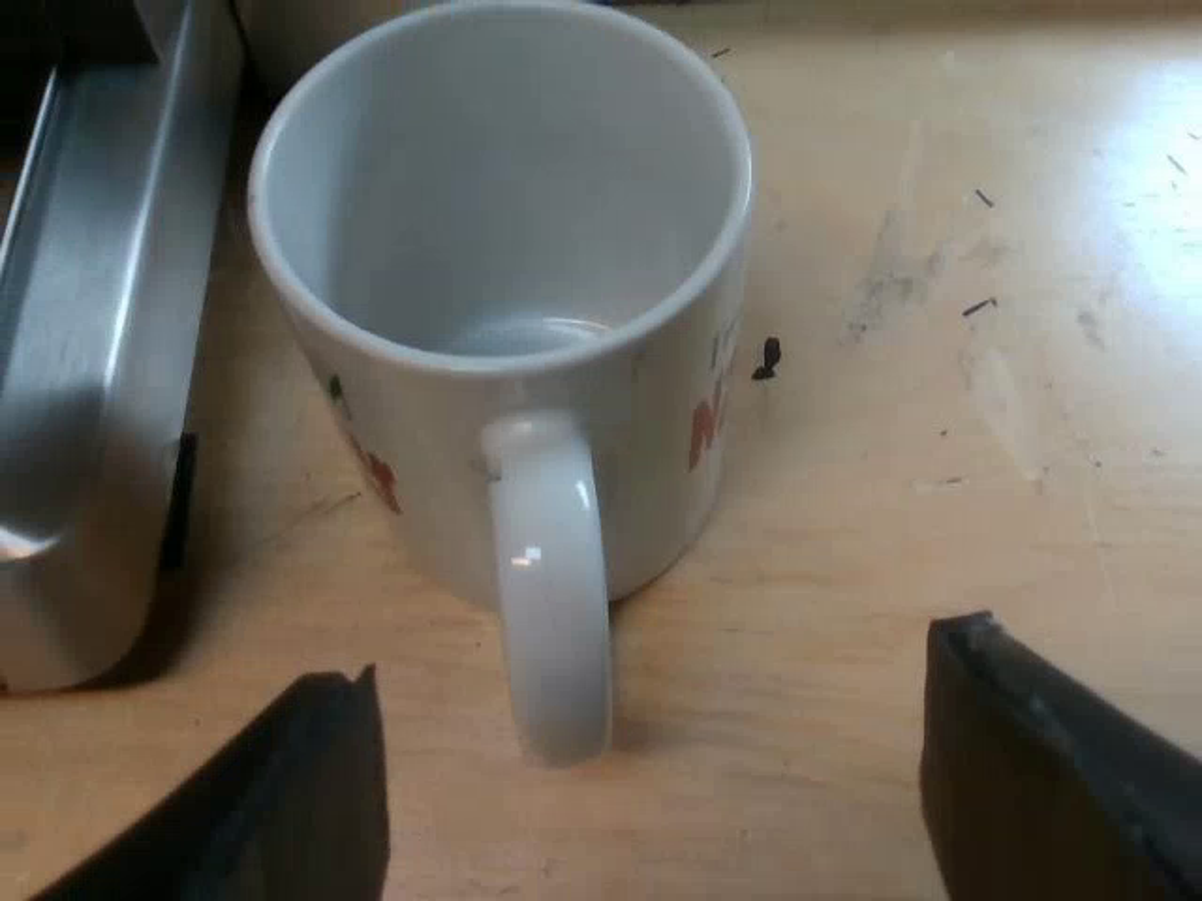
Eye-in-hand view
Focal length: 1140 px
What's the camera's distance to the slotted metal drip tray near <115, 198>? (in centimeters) around 24.2 centimeters
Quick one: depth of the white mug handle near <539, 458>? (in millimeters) around 174 millimeters
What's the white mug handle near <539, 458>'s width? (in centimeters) around 1.5 centimeters
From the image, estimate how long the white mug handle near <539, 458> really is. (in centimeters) around 5.9 centimeters
